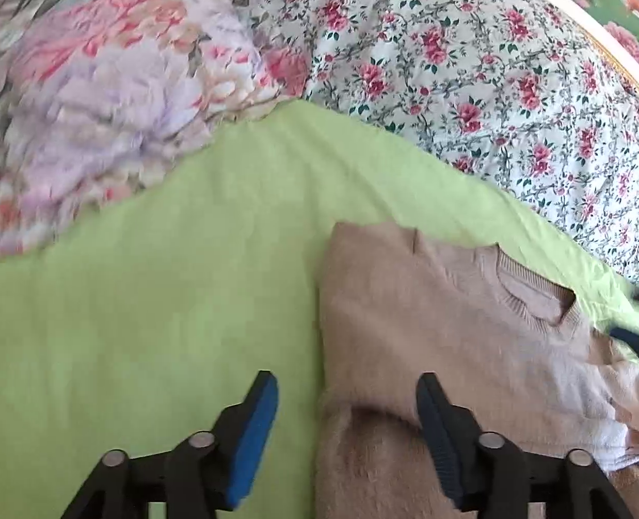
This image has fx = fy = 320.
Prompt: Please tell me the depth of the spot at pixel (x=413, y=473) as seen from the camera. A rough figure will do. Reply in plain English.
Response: 137 millimeters from the camera.

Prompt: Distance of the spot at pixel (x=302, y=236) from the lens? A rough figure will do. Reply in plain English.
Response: I'd say 273 millimeters.

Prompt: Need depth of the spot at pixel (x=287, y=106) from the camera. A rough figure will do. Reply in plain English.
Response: Maybe 411 millimeters.

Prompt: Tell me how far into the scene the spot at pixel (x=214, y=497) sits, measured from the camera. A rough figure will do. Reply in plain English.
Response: 57 millimeters.

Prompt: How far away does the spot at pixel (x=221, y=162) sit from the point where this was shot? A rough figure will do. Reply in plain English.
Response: Maybe 313 millimeters.

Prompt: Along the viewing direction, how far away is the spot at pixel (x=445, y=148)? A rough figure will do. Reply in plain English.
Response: That's 438 millimeters.

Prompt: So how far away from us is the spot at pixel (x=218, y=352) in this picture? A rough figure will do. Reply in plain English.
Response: Roughly 175 millimeters from the viewpoint.

